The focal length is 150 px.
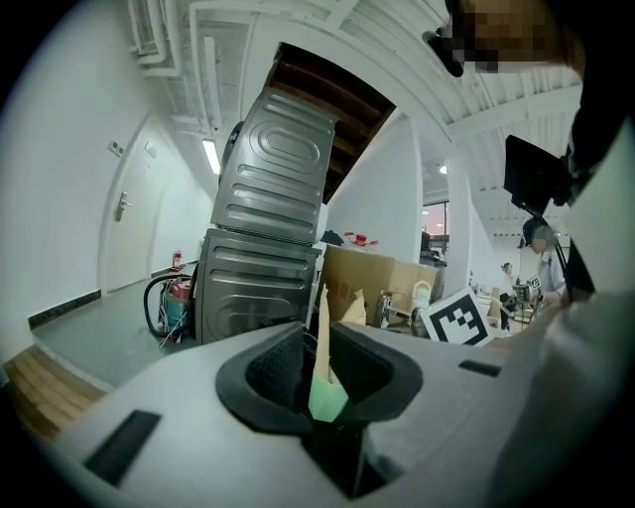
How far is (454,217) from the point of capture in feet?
4.68

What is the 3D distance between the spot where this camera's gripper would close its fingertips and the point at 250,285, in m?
0.57

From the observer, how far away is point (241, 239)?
1.875ft

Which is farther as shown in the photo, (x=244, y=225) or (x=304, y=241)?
(x=304, y=241)

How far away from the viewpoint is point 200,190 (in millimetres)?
2987

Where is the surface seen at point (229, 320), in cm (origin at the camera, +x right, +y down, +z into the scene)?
(-37.7, 30.0, 55.9)

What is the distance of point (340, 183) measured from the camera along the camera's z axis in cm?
191.3

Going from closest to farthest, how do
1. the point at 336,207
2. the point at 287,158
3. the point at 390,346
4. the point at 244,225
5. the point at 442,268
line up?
the point at 390,346 < the point at 244,225 < the point at 287,158 < the point at 442,268 < the point at 336,207

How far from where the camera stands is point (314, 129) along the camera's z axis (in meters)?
0.68

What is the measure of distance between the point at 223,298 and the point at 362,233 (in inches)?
55.44

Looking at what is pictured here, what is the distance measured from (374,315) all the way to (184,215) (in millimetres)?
3758

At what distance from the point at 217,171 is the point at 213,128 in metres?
1.10

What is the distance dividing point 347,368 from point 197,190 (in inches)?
166.29

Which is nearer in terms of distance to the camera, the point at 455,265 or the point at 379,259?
the point at 379,259

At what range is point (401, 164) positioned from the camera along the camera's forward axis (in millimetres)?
1206

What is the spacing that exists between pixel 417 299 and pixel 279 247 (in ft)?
2.24

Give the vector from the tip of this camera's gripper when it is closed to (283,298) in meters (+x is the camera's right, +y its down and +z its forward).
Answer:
(-0.163, 0.161, 0.552)

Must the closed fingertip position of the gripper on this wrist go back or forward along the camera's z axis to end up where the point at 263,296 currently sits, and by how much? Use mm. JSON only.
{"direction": "forward", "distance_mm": 513}

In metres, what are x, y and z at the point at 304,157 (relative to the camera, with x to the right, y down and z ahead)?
(-0.064, -0.466, 0.665)

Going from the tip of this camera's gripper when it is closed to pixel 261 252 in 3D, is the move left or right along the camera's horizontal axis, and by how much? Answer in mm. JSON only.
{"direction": "left", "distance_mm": 243}

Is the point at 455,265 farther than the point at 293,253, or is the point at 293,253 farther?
the point at 455,265

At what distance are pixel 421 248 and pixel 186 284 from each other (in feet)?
6.69

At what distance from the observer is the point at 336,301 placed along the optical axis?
2.765 feet

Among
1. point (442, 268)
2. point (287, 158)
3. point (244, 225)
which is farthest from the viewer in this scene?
point (442, 268)

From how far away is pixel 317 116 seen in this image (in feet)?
2.23

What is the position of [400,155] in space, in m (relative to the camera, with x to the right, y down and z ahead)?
(0.825, -0.958, 1.222)

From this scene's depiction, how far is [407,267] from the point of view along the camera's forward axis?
24.86 inches
